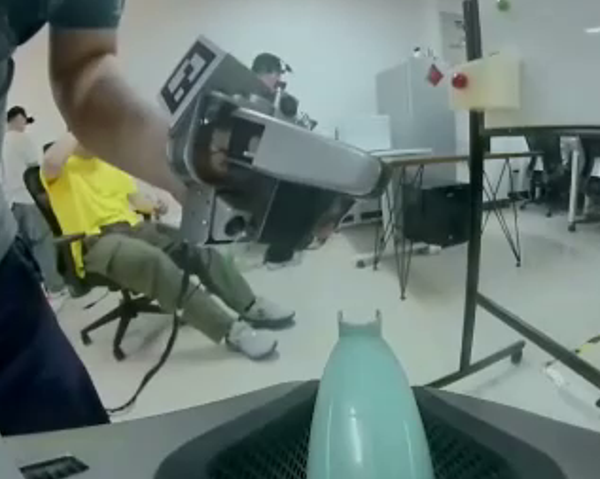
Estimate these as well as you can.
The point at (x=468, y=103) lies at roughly 20.2 inches from the camera.
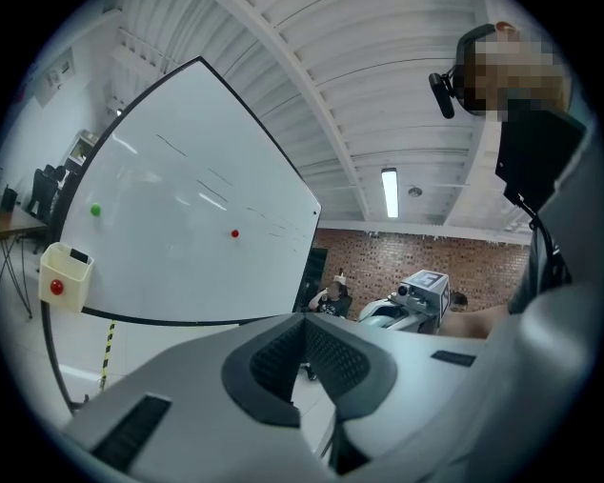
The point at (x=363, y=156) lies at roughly 87.0 inches from the camera.
